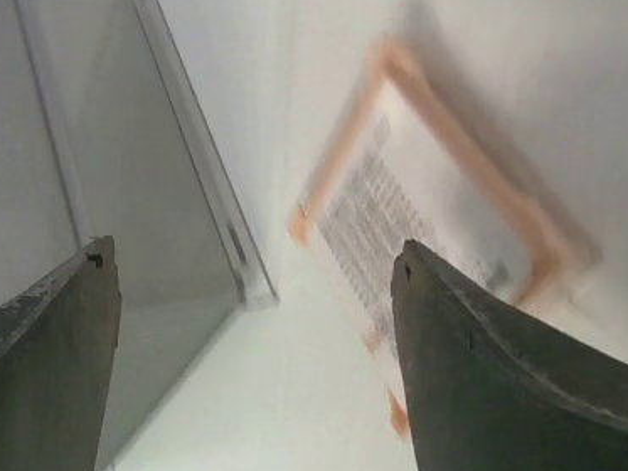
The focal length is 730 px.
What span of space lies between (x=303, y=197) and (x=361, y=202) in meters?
0.044

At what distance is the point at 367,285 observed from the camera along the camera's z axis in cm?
18.7

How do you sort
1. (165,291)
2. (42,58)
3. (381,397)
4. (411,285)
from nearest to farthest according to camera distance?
1. (411,285)
2. (381,397)
3. (165,291)
4. (42,58)

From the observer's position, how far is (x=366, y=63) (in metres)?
0.191

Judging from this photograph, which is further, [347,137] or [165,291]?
[165,291]

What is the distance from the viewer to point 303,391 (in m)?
0.237

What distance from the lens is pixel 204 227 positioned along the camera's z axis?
10.27 inches

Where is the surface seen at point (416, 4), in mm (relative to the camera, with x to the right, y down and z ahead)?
(25, -56, 173)

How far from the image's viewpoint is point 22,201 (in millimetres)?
236

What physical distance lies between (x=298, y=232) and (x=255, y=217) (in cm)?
4.5

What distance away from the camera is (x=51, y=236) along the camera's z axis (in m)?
0.234

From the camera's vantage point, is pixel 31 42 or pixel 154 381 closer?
pixel 31 42

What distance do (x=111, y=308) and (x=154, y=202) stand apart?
0.400 ft

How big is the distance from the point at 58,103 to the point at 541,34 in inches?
7.24

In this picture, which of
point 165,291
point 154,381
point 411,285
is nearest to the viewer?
point 411,285

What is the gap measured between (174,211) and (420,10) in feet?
0.406

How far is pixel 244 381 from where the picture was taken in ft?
0.894

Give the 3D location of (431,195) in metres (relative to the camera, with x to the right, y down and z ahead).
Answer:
(0.026, -0.009, 0.163)

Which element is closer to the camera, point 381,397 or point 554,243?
point 554,243

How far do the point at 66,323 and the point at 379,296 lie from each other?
9.3 centimetres

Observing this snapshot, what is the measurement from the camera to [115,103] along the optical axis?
273 mm

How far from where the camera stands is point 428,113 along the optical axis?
16.1 cm

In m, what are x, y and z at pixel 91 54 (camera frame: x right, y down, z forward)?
(-0.089, -0.072, 0.281)
